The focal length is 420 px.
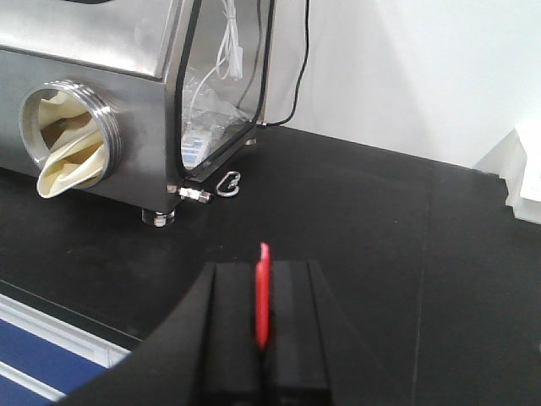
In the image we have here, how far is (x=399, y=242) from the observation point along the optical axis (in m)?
0.663

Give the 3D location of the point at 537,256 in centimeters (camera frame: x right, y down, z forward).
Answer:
(43.7, 11.4, 66.5)

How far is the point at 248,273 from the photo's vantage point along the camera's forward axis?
10.6cm

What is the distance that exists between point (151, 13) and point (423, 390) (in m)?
0.512

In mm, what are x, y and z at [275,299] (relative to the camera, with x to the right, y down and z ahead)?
(3, 26, 96)

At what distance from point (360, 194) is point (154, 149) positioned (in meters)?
0.411

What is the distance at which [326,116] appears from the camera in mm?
1036

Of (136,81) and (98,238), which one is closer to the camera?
(136,81)

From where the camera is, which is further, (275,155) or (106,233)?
(275,155)

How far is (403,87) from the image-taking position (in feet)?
3.102

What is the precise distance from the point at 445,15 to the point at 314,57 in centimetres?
28.8

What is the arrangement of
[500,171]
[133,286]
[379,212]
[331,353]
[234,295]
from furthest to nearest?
[500,171] > [379,212] > [133,286] > [234,295] > [331,353]

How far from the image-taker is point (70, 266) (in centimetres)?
54.4

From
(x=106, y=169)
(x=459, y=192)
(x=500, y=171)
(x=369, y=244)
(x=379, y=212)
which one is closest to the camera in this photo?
(x=106, y=169)

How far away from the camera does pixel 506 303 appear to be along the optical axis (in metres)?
0.559

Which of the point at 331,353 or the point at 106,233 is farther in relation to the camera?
the point at 106,233

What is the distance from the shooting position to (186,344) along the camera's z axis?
0.079 m

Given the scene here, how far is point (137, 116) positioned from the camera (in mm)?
556

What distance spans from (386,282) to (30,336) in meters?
0.494

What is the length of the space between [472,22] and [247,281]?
930 millimetres

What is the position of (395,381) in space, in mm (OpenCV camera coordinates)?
(139, 204, 437)

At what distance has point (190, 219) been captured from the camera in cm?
66.4

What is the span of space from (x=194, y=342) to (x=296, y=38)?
98.7 centimetres
